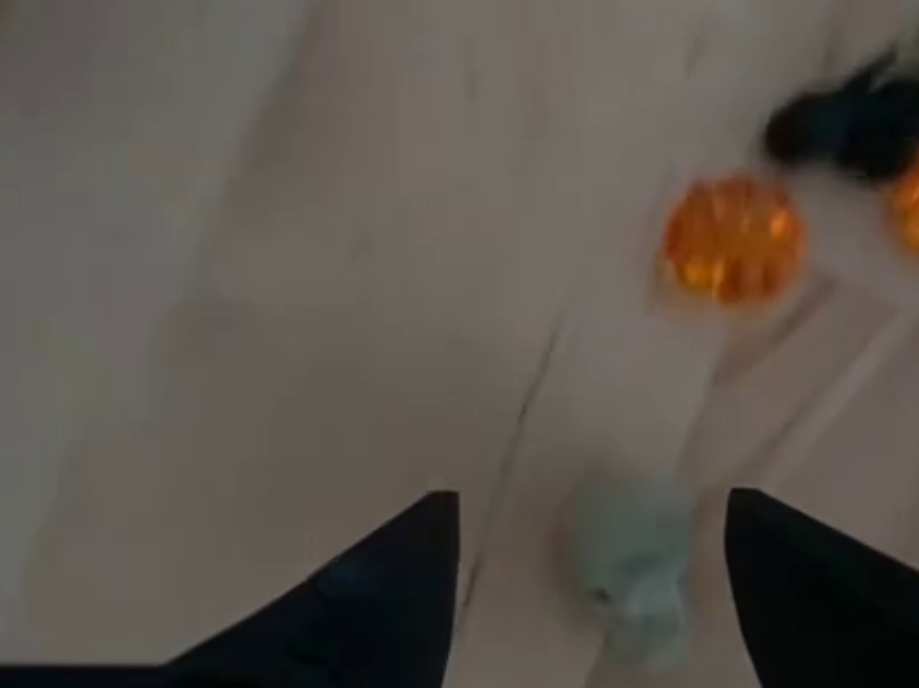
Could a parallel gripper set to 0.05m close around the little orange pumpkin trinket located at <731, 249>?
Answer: yes
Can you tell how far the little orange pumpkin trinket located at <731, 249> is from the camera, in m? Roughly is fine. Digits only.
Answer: 0.12
